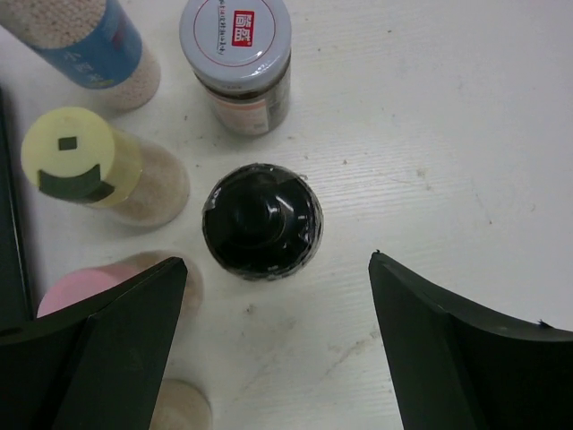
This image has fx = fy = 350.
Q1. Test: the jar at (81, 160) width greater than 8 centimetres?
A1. no

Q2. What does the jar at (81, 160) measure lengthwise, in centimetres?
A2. That's around 11.4 centimetres.

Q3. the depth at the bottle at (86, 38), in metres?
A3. The depth is 0.195 metres.

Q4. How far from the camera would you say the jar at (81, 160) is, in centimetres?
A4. About 17.0 centimetres.

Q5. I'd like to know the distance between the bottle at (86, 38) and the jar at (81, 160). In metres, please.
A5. Around 0.078 metres.

